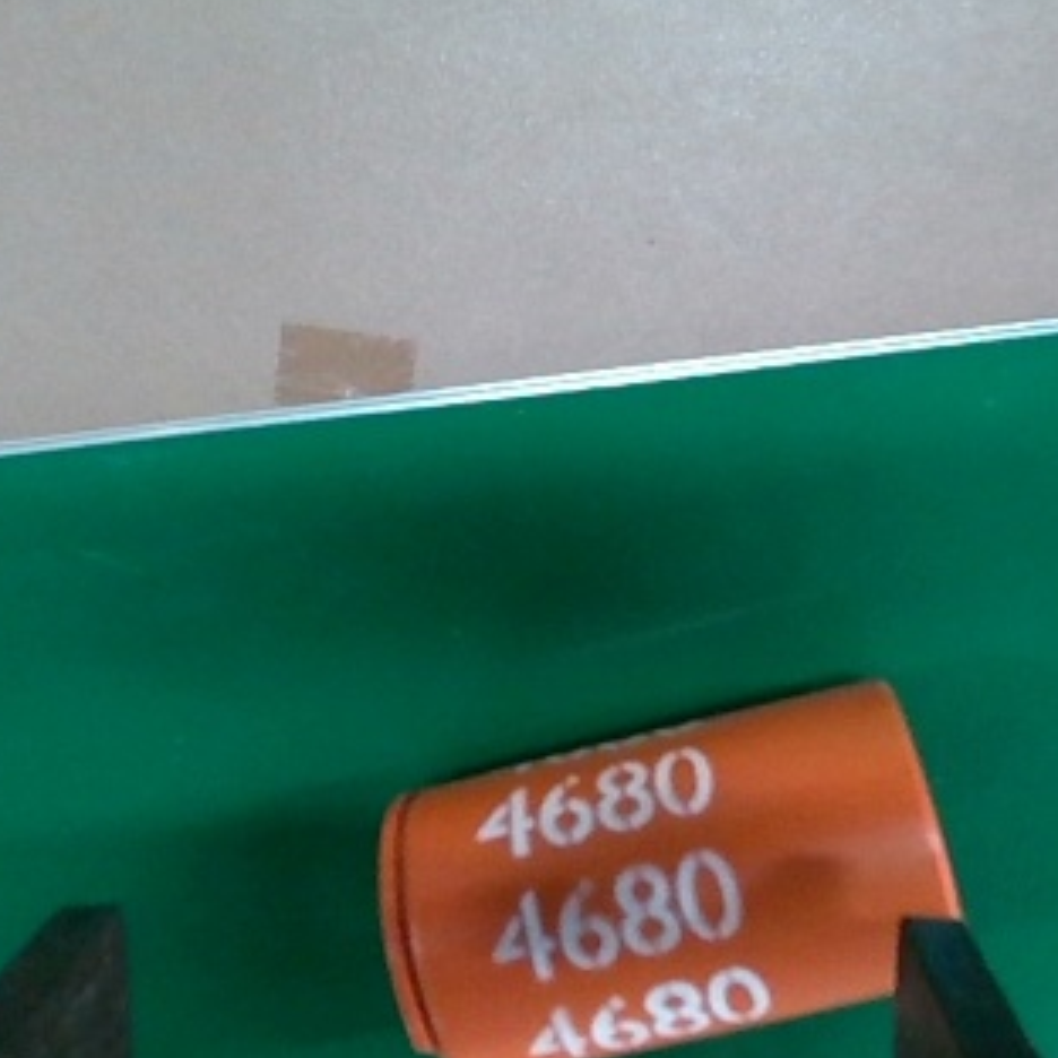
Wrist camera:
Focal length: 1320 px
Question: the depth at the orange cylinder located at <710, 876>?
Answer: 18.7 cm.

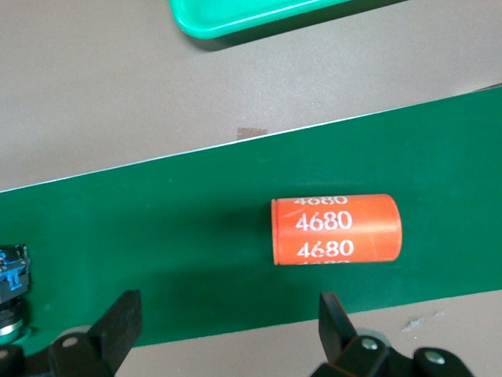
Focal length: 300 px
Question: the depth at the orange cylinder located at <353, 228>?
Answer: 17.9 cm.

